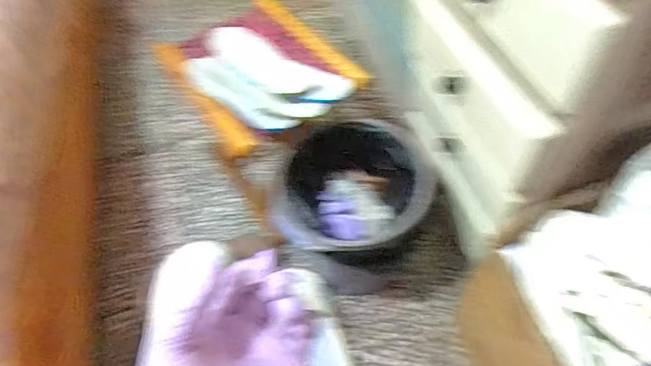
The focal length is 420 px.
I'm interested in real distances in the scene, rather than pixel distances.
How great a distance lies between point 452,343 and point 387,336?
0.362ft

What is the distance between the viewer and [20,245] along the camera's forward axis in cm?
64.7

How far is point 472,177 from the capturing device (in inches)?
26.56

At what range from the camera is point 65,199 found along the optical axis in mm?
816

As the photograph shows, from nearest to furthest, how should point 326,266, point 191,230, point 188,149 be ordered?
point 326,266
point 191,230
point 188,149

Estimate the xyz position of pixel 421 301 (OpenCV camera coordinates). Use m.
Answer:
(0.180, 0.221, 0.785)

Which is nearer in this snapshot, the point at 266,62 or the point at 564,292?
the point at 564,292

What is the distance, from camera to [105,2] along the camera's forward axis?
1326mm

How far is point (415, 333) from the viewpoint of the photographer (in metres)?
0.736

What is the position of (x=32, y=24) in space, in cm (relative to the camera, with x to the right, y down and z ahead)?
(-62.2, -33.6, 89.1)

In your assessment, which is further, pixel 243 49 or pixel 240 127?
pixel 243 49

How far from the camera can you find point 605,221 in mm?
418

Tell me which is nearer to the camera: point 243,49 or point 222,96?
point 222,96

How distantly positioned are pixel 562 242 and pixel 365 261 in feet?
1.308

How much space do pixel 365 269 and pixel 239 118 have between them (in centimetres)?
37.1

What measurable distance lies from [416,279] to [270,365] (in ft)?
1.930

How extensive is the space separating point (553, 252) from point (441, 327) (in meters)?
0.331

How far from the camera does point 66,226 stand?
777mm

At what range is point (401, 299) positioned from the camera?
2.582 feet

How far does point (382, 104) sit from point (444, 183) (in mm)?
389

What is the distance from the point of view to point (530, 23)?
440 mm

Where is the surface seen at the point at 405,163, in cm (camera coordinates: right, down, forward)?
(12.8, -3.1, 66.9)

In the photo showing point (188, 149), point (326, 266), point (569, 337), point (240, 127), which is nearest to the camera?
point (569, 337)
